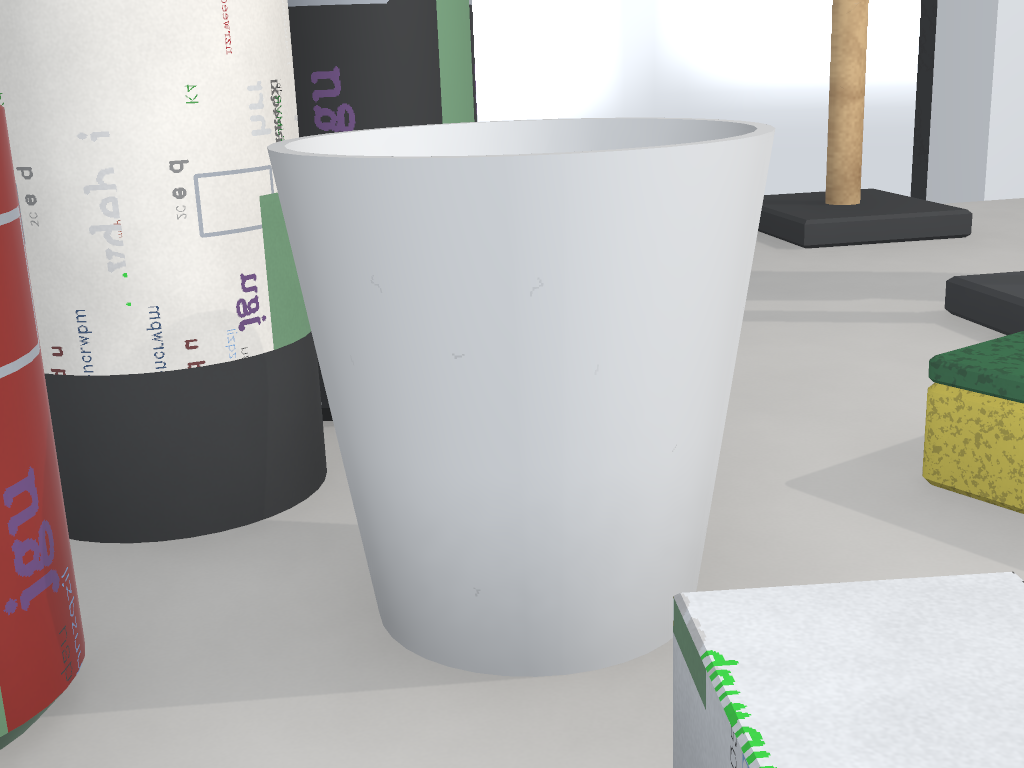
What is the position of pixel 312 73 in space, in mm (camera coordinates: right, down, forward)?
(-54, -85, 321)

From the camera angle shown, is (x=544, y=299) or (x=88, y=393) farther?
(x=88, y=393)

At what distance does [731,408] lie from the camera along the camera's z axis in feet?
1.157

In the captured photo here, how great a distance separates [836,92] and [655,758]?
53.7cm

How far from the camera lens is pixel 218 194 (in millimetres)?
258

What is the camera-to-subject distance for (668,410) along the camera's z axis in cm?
19.3

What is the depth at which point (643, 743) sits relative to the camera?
0.185m

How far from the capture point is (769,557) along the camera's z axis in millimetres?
250

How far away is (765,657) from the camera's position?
14.1cm

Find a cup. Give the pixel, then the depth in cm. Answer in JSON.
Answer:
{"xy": [528, 368], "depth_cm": 18.2}

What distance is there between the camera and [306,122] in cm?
32.5

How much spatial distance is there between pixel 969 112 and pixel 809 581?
1.193 meters

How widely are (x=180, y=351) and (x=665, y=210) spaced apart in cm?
12.9

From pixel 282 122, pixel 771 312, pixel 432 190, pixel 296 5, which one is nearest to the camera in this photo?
pixel 432 190

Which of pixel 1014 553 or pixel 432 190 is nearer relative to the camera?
pixel 432 190

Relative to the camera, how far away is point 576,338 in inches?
7.12

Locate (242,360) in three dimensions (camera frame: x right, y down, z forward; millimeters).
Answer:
(-62, -5, 270)
